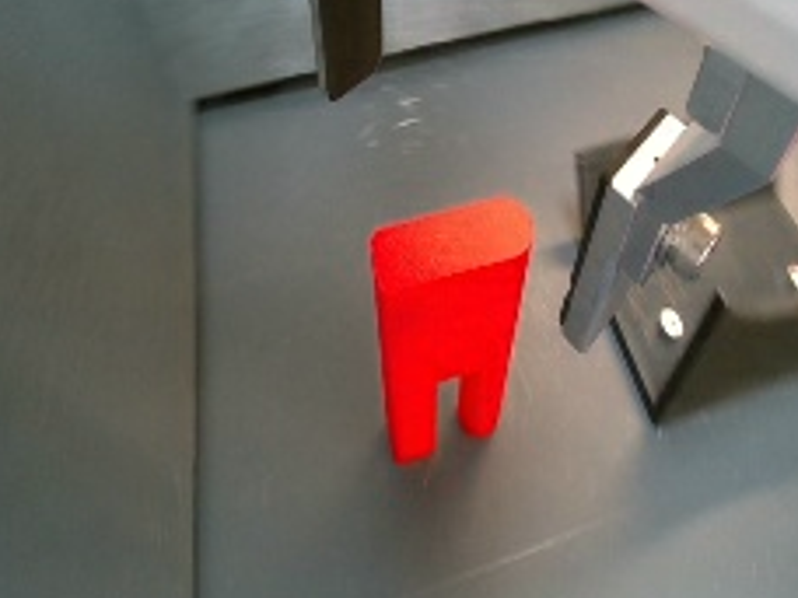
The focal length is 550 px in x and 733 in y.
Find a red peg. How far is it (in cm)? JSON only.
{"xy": [446, 285], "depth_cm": 17.3}
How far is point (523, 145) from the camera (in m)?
0.340
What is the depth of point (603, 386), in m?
0.265
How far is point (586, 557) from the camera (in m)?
0.229
